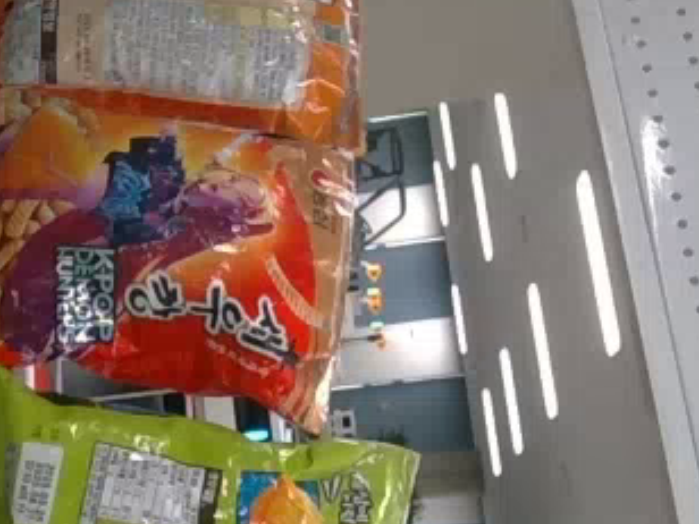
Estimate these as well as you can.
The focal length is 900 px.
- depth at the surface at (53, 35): 50 cm.
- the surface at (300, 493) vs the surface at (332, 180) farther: The surface at (332, 180).
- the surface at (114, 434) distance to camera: 42 cm.
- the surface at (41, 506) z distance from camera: 39 cm.
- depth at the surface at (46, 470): 40 cm.
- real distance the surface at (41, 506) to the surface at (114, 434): 5 cm.
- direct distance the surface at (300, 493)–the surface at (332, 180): 18 cm.
